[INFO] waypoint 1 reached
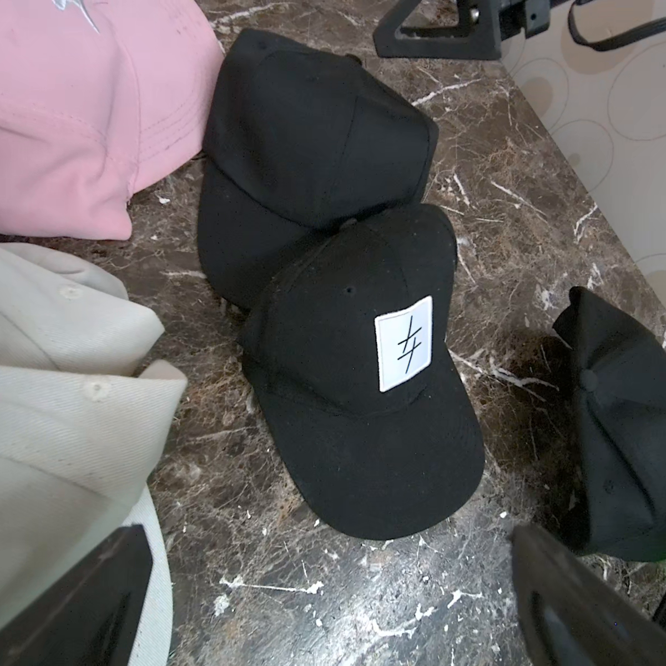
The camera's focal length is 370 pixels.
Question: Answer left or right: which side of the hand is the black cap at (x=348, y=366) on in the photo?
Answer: right

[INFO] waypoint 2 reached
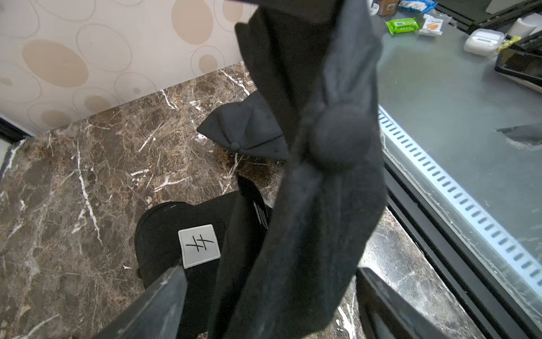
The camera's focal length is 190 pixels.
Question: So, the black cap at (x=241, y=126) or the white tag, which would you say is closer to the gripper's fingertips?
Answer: the white tag

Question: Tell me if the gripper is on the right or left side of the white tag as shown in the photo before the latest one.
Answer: left

